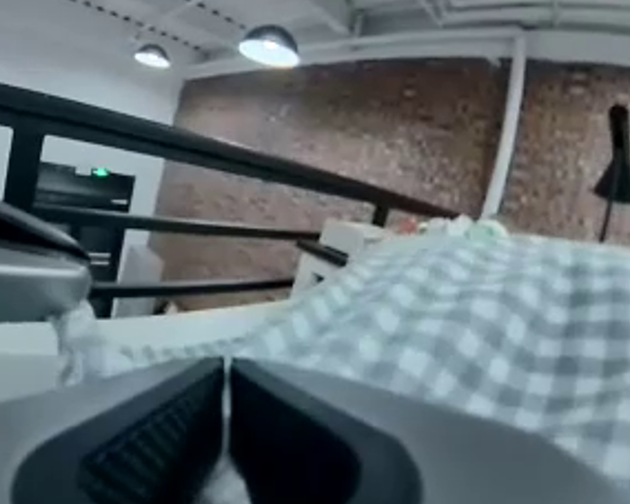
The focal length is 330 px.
Judging from the image, how far is pixel (256,18) from pixel (289,76)? Give it in m. Number only.
=> 0.98
Judging from the image, how far is pixel (322,14) from pixel (493,112)? Give it in m. Number only.
=> 1.91
Judging from the image, how far is pixel (207,145) from pixel (265,85)? Give it in m. Number only.
=> 4.05
How far is pixel (493,112) from me, looking through this camera? Give it in m. Number only.
=> 2.61
How far into the scene is pixel (256,18), counting from the camera? Give it in m. Number only.
=> 3.79
